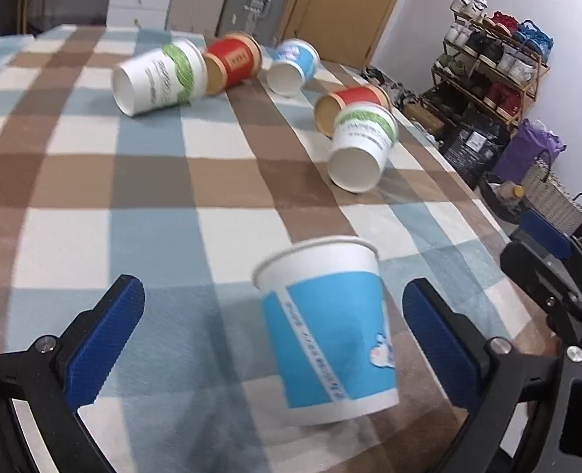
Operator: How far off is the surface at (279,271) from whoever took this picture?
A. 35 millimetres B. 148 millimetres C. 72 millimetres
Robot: B. 148 millimetres
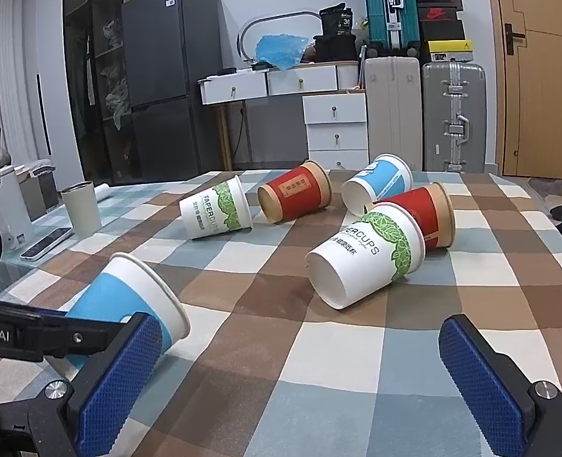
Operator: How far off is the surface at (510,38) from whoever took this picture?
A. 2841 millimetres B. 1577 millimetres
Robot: B. 1577 millimetres
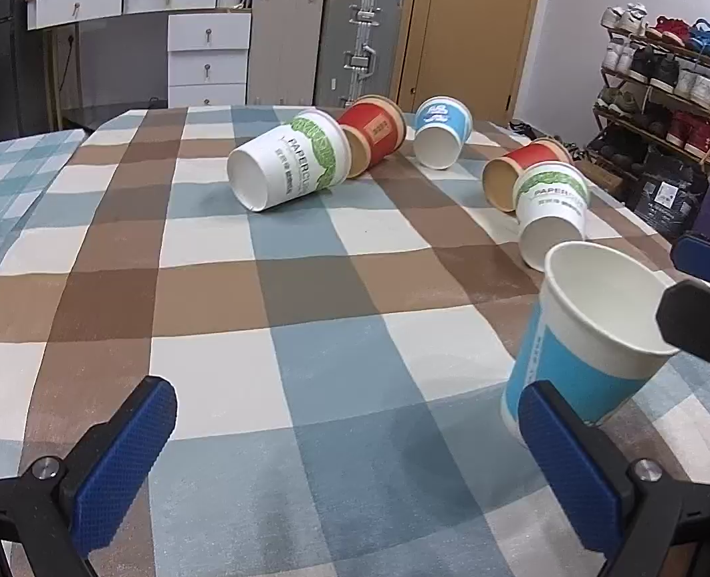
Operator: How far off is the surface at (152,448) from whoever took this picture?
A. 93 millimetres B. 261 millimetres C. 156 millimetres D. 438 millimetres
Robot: A. 93 millimetres
